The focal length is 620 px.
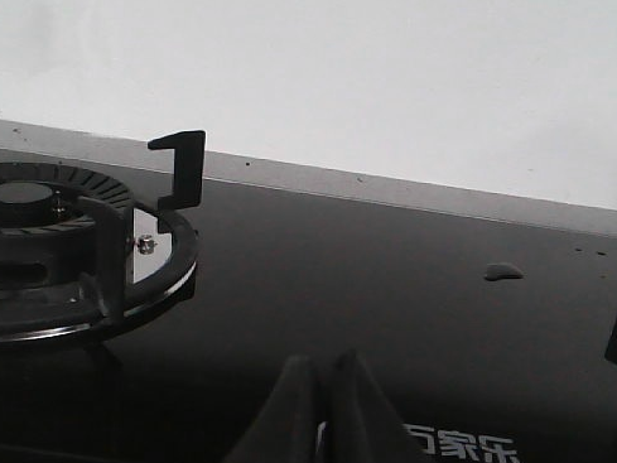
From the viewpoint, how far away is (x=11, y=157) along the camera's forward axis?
0.499 m

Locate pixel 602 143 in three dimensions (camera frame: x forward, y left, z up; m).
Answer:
(0.554, -0.264, 0.079)

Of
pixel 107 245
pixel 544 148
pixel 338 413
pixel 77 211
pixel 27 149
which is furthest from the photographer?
pixel 544 148

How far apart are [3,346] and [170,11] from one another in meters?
0.355

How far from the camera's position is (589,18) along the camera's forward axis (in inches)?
20.29

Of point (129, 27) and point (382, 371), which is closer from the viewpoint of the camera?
point (382, 371)

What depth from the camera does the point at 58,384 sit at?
252mm

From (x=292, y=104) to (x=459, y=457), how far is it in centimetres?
38.6

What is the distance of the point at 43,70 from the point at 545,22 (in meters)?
0.439

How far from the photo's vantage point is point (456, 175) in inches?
22.64

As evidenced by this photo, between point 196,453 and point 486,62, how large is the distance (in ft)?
1.407

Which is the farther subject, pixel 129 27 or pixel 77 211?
pixel 129 27

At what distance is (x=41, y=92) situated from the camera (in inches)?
22.58

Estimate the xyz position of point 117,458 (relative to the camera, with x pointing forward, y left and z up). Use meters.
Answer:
(0.219, 0.065, -0.078)

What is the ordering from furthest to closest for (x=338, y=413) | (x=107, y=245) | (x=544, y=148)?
(x=544, y=148)
(x=107, y=245)
(x=338, y=413)

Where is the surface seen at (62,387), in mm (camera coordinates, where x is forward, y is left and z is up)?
(250, 97, -61)

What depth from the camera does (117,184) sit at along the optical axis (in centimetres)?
36.1

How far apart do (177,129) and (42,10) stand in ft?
0.484

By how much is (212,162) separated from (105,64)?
12.8 cm

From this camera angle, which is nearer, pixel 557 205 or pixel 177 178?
pixel 177 178

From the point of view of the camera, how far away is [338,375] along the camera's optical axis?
9.8cm

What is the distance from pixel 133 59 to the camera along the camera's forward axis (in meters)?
0.554

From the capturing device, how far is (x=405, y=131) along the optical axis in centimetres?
56.2
